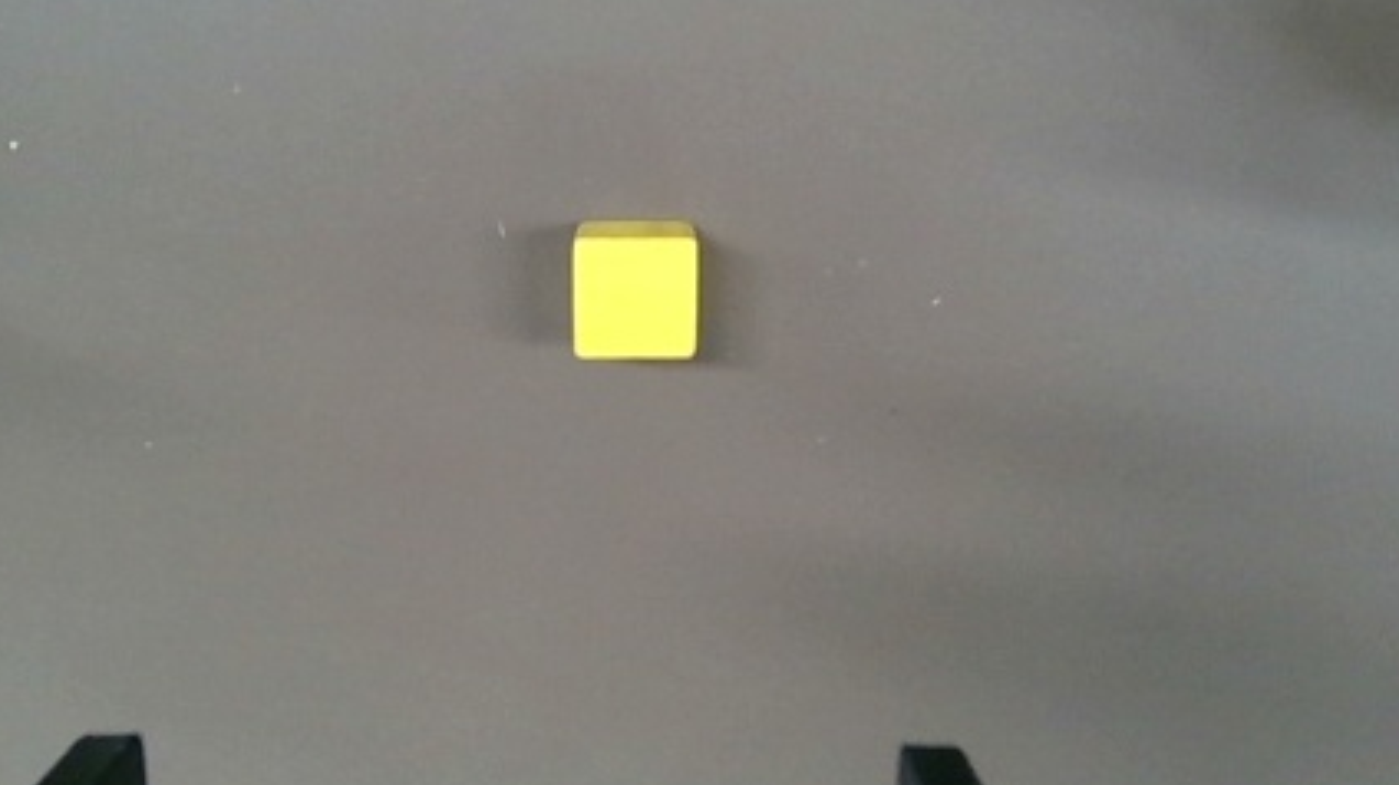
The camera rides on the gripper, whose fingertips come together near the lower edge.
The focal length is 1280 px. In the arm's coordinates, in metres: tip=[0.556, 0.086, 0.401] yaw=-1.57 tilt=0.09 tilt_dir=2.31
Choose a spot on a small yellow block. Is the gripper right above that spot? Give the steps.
Small yellow block: at (635, 291)
Where the gripper would land: (641, 304)
Offset right in the image ≈ -0.002 m
Offset up in the image ≈ 0.005 m
Image right, in the arm's axes = (cos(yaw), sin(yaw)) = (cos(-1.57), sin(-1.57)) = (0.001, -1.000)
Image up, in the arm's axes = (-sin(yaw), cos(yaw)) = (1.000, 0.001)
Move = offset right × image right + offset up × image up = -0.002 × (0.001, -1.000) + 0.005 × (1.000, 0.001) = (0.005, 0.002) m
Goal = tip + move = (0.556, 0.086) + (0.005, 0.002) = (0.561, 0.088) m
Length of the move = √(0.005² + 0.002²) = 0.005 m
Lined up (within 0.02 m)? 0.005 < 0.02, so yes
